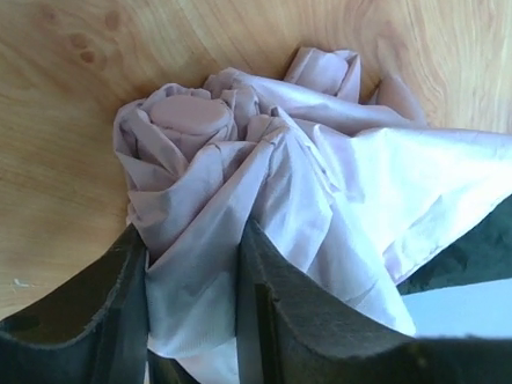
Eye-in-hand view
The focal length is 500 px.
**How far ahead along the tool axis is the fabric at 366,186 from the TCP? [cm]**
2.0 cm

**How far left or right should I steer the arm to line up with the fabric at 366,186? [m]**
right by 0.059 m

